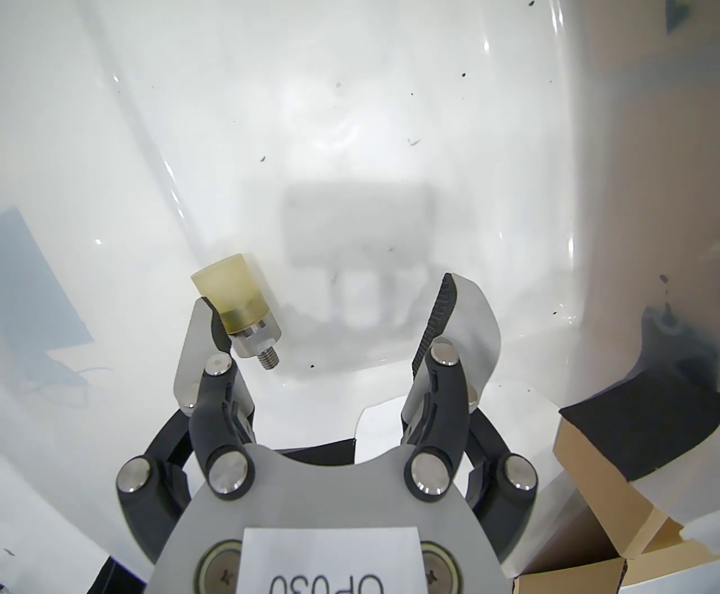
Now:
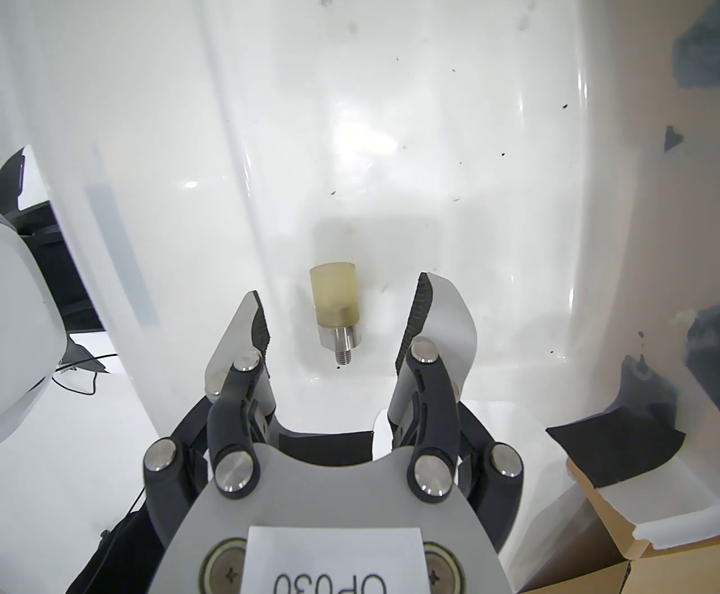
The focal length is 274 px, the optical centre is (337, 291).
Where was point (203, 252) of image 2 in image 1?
[130, 257]
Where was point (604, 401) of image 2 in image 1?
[624, 366]
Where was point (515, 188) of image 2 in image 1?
[487, 119]
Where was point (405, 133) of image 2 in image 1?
[339, 68]
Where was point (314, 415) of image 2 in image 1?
[296, 422]
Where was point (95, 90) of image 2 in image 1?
out of view
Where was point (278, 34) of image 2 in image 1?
out of view
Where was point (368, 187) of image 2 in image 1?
[305, 146]
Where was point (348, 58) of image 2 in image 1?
out of view
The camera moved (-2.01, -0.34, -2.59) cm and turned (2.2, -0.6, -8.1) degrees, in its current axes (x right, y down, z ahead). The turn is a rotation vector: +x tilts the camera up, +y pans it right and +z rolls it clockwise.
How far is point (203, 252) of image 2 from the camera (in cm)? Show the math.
Same point in image 1: (130, 257)
Lens distortion: small
With the camera's turn undone = (130, 257) rotated by (-2.2, 0.6, 8.1) degrees = (142, 240)
Parallax in x = 142 - 203 = -61 px
Pixels from centre = 142 - 337 = -195 px
Depth = (focal length × move right - pixels from centre × move ahead) / parallax = (274 × (-2.01) - (-195) × (-2.59)) / (-61) = (-550.74 - 505.05) / (-61) = -1055.79 / (-61) = 17.3 cm
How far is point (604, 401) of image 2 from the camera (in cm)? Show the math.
Same point in image 1: (624, 366)
Lens distortion: too large to triangulate
Depth by eye ≈ 15.8 cm
